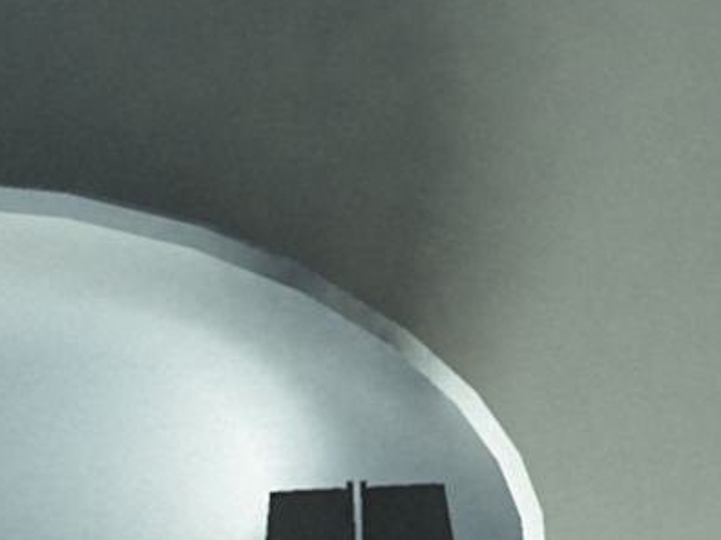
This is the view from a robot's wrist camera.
Question: Depth reading at the point at 123,520? Roughly is fine.
Answer: ~153 mm

Question: At what distance from the camera does the point at 334,427 appear? Roughly is fine.
Answer: ~139 mm

Question: Estimate the real-world distance between the point at 123,520 and the bowl near 81,464. Roughly is fine.
Answer: ~18 mm

Question: Does the camera see the bowl near 81,464 at a greater distance than the point at 652,495?
Answer: no

Question: Give me the range from the camera to the point at 672,258. Roughly is fine.
Answer: ~134 mm

Question: camera to the point at 402,267 distance pls
Roughly is fine.
Answer: ~130 mm

Question: distance camera the point at 134,380
Roughly is fine.
Answer: ~133 mm

